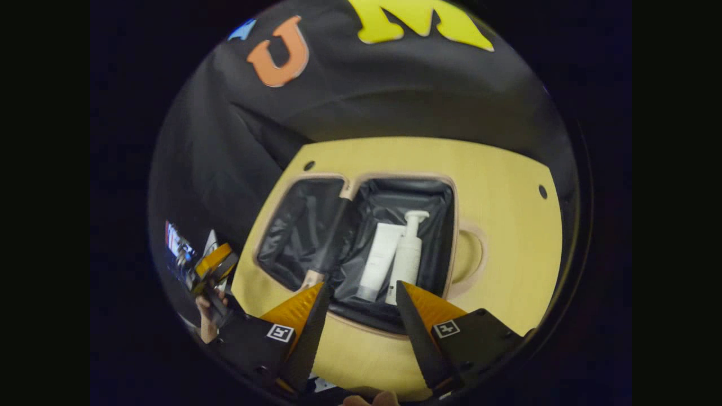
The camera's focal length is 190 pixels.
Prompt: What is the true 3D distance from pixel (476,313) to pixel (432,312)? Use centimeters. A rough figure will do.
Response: 3 cm

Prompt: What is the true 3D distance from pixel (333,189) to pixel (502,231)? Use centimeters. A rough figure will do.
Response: 41 cm

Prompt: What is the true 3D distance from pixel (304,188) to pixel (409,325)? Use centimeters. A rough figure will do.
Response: 46 cm

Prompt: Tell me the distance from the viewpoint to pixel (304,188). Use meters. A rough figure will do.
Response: 0.49 m

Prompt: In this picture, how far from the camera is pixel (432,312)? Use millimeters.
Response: 93 mm

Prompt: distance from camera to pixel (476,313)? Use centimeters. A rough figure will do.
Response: 7 cm

